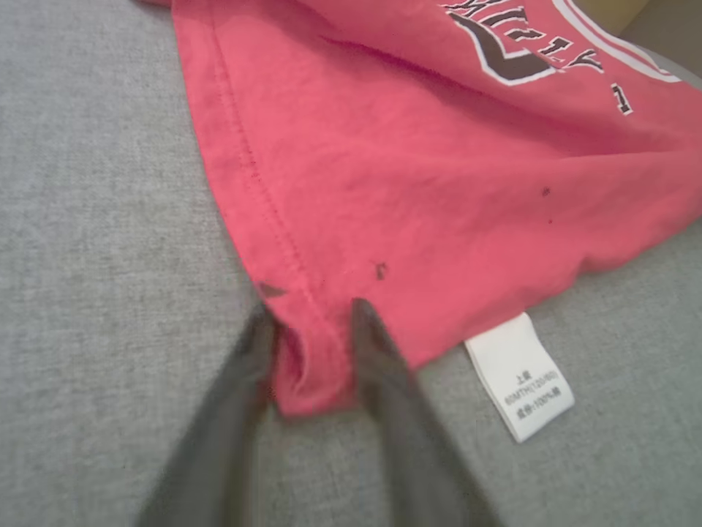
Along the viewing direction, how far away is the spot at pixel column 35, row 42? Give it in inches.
Approx. 4.7 inches.
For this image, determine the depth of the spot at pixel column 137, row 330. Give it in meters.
Approx. 0.084 meters.
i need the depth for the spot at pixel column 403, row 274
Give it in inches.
Approx. 4.6 inches.
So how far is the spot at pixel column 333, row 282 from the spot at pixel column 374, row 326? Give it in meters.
Approx. 0.019 meters.
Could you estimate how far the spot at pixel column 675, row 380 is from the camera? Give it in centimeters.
Approx. 14.6 centimeters.
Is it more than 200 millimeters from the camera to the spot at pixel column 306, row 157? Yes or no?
No.
